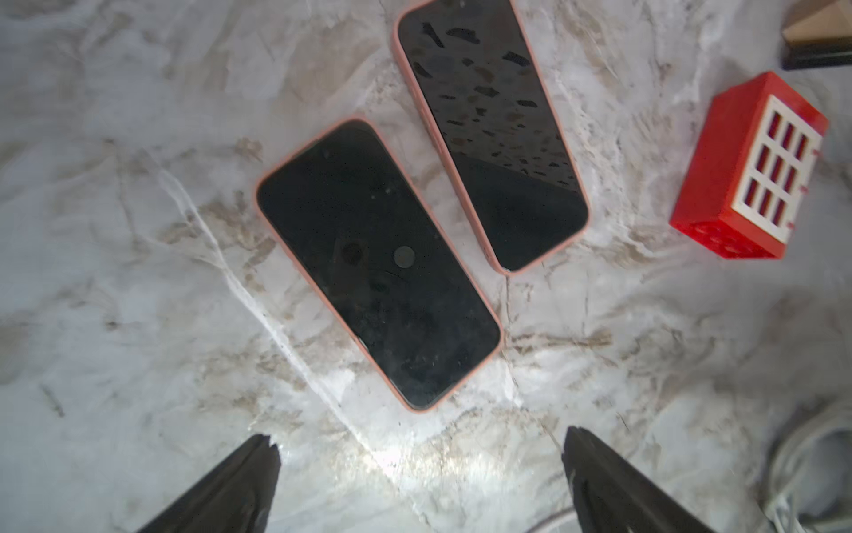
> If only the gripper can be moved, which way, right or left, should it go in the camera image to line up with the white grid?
right
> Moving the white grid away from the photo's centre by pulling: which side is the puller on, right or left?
right
